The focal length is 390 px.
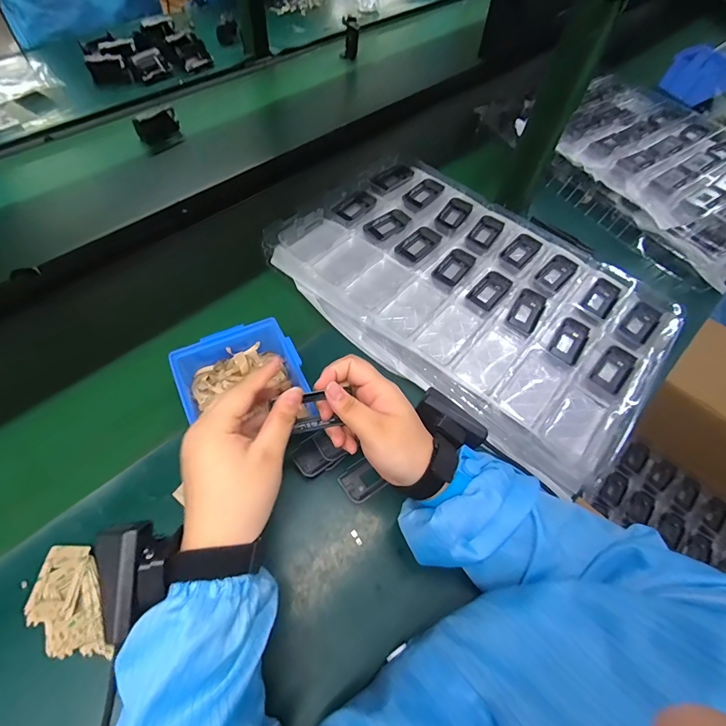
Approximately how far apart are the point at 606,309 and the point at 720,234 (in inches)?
9.93

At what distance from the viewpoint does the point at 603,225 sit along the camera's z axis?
0.672 m

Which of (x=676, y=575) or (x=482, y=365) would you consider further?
(x=482, y=365)

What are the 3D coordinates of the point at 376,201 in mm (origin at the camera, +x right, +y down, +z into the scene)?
(21, -247, 599)

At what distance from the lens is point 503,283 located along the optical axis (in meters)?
0.536

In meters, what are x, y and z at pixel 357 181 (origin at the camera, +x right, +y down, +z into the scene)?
(-0.009, -0.282, 0.611)

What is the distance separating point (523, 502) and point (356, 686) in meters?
0.217

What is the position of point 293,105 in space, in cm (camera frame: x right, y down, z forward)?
(-16.3, -60.2, 91.6)

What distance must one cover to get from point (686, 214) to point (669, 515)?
1.881ft

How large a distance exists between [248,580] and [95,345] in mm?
556

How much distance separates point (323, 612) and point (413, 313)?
1.127 feet

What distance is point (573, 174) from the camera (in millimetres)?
677

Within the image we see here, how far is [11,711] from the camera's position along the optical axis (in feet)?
1.022

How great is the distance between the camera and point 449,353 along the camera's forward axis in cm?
47.6

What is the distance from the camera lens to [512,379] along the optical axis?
46.7cm

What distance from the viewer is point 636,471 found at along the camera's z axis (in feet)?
2.679

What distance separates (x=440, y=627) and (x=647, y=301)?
48.0 centimetres

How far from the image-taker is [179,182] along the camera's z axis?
0.839m

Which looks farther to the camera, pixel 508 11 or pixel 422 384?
pixel 508 11

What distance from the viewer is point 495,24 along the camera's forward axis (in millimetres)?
755

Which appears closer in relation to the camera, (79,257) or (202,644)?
(202,644)

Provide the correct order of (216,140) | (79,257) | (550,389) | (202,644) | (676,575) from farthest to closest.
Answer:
(216,140)
(79,257)
(550,389)
(676,575)
(202,644)

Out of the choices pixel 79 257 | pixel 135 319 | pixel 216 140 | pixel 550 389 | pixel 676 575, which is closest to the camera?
pixel 676 575
